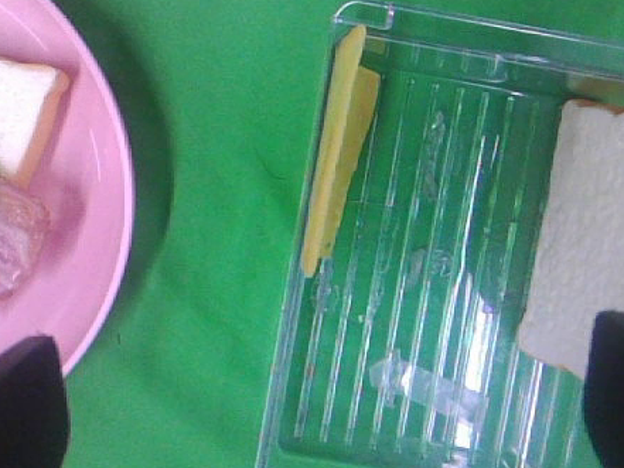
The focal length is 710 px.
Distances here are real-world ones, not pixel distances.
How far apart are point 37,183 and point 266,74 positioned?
10.5 centimetres

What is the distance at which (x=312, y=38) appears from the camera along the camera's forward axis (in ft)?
0.970

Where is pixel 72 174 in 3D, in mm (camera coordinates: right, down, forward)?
(-99, -25, 294)

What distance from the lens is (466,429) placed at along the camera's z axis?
0.320 metres

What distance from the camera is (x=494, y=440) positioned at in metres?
0.322

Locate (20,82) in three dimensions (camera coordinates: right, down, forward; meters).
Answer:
(-0.113, -0.059, 0.272)

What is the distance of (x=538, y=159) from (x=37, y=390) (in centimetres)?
24.6

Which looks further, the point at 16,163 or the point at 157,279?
the point at 157,279

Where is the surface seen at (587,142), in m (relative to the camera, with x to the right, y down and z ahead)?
(0.107, -0.036, 0.273)

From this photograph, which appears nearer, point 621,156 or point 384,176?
point 621,156

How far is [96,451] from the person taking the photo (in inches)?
12.41

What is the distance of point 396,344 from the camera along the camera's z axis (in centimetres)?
31.4

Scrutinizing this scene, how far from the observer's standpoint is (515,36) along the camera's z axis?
0.857ft

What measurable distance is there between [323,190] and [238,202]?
0.268ft

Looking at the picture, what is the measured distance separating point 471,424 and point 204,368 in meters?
0.121

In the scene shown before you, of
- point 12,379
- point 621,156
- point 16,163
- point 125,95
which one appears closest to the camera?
point 12,379

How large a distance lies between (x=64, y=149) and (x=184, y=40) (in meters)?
0.067

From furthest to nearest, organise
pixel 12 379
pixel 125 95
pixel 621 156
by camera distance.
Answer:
1. pixel 125 95
2. pixel 621 156
3. pixel 12 379

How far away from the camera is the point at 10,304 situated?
0.299 metres

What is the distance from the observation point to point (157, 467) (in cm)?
31.8

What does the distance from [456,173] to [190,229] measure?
11.8cm

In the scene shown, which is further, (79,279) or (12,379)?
(79,279)

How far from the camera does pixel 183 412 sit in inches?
12.40
